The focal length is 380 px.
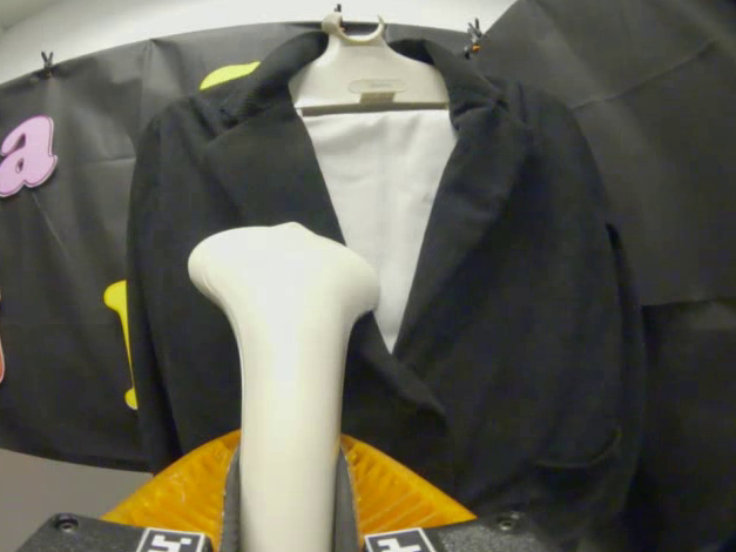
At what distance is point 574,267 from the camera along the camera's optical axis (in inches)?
9.23

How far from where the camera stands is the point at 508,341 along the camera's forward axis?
22.4cm

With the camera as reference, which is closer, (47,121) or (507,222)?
(507,222)

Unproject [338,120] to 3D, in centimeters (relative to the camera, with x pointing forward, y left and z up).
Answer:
(25.0, 1.7, 12.7)

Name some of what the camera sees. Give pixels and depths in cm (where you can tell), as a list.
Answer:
- steamer [285,417]: 10.8 cm
- white panel [385,195]: 24.0 cm
- jacket [521,323]: 22.6 cm
- hanger [369,72]

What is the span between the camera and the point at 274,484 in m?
0.093

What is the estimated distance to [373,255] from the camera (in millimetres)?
231

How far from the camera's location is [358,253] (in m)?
0.231

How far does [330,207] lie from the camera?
8.77 inches

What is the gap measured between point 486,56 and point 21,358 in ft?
4.331

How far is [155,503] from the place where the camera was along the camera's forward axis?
72mm

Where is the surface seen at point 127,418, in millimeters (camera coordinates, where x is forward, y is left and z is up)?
(609, 480, -342)

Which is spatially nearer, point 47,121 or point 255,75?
point 255,75

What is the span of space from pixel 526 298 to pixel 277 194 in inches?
6.79

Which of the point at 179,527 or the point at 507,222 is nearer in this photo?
the point at 179,527

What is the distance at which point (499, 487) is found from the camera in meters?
0.210

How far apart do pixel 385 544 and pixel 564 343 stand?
208 millimetres

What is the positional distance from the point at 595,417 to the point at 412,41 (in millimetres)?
384
